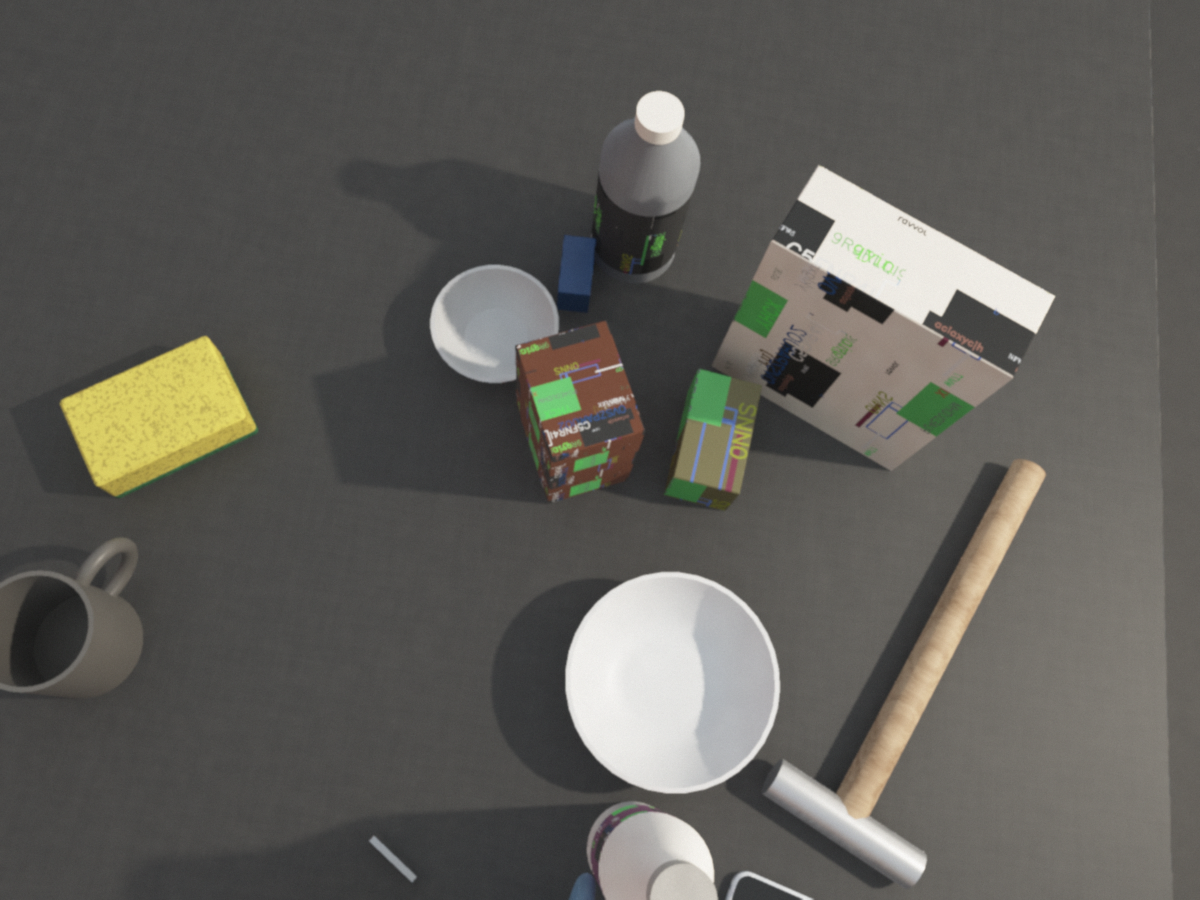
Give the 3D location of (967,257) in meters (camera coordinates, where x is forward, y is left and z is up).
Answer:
(0.581, -0.215, 0.112)

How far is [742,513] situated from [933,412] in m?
0.160

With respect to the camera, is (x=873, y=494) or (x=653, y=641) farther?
(x=873, y=494)

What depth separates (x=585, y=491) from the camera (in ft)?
2.376

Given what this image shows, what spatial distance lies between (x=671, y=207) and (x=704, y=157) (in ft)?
0.536

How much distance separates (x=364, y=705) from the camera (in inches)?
26.60

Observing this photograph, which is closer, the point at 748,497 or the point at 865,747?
the point at 865,747

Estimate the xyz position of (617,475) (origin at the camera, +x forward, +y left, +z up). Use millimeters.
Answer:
(709, -12, -18)

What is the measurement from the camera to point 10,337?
73.3 centimetres

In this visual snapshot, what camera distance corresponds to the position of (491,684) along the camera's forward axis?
68.5 cm

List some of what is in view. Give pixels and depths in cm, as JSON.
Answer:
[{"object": "hammer", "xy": [908, 700], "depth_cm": 67.7}, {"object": "block", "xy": [576, 274], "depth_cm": 74.4}]

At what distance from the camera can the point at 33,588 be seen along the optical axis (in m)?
0.631

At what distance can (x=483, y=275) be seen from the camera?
74.5cm

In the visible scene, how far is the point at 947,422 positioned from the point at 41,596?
600 mm

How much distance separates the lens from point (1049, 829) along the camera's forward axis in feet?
2.242

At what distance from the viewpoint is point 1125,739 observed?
2.311 ft

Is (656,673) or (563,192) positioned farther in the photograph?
(563,192)

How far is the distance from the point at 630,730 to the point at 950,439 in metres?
0.329
